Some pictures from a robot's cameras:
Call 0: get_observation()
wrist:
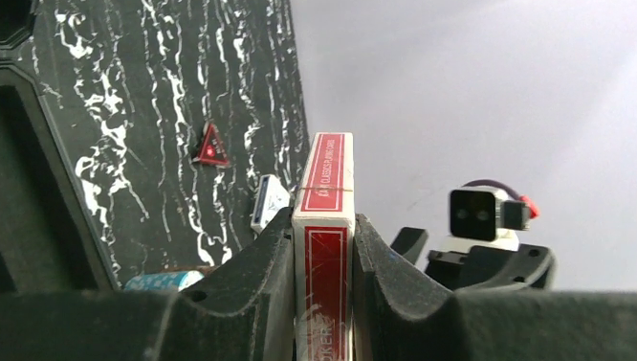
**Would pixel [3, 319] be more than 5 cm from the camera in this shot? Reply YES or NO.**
NO

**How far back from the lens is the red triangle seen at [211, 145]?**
53.7 cm

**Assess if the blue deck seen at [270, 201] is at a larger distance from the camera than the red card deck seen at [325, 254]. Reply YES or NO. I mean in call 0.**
YES

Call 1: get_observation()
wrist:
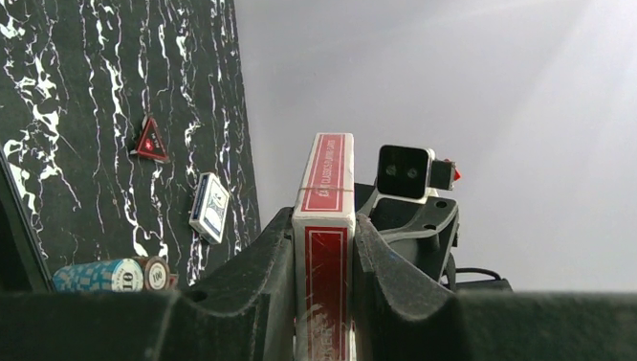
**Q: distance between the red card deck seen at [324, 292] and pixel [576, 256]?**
81.7 cm

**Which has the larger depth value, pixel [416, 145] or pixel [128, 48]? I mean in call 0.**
pixel [416, 145]

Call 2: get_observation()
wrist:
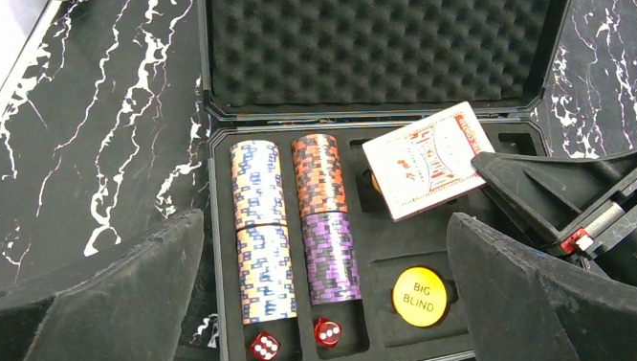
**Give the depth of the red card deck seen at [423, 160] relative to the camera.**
31.9 cm

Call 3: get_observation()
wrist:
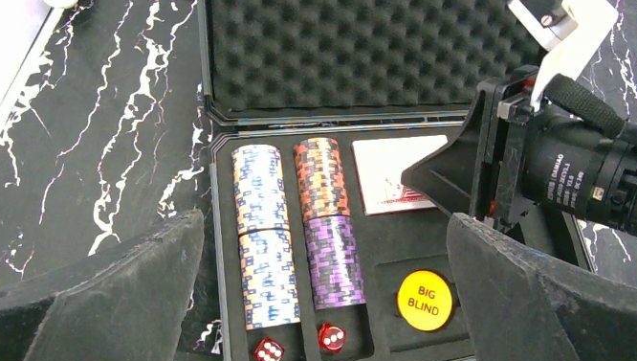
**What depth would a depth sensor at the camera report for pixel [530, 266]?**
9.2 cm

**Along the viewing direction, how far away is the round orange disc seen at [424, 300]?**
34.6 cm

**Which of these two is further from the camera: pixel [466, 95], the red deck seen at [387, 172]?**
pixel [466, 95]

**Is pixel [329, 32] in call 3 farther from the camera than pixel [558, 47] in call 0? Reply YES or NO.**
NO

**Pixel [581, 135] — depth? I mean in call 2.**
49.2 cm

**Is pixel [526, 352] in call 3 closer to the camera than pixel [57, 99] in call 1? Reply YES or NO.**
YES

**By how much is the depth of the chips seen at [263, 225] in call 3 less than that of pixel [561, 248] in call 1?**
46.9 cm

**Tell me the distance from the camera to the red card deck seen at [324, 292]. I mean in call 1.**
12.6 cm

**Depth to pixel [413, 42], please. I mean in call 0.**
83.8 cm

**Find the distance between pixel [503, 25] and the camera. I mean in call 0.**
77.8 cm

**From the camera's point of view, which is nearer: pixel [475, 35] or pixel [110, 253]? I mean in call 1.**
pixel [110, 253]

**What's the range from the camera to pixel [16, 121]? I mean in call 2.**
36.3 cm

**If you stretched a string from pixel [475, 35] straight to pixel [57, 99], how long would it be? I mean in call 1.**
74.8 cm

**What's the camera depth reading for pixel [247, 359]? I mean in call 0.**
6.4 cm

